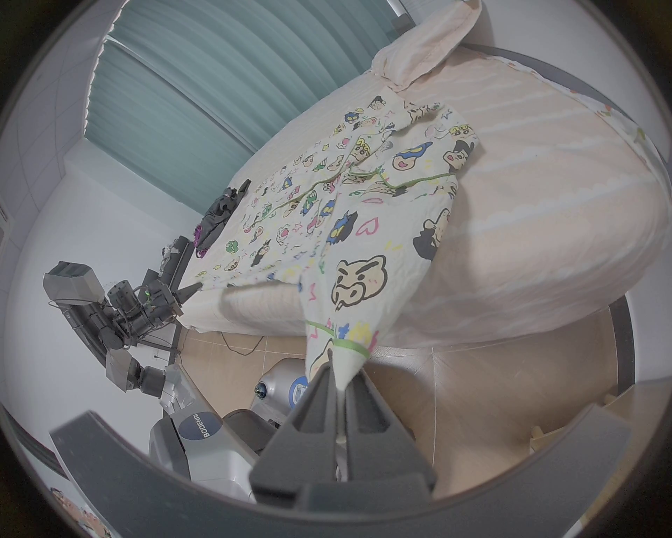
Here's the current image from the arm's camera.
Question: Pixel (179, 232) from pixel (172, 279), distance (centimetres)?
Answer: It's about 71.6 centimetres.

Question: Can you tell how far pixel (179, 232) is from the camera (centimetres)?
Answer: 213.9 centimetres from the camera.

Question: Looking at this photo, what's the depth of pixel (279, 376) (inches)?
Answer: 17.0 inches, roughly.

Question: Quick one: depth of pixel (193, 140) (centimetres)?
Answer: Close to 136.4 centimetres.

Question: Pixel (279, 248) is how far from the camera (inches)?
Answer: It's 12.7 inches away.

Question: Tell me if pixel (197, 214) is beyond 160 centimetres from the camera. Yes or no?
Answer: yes

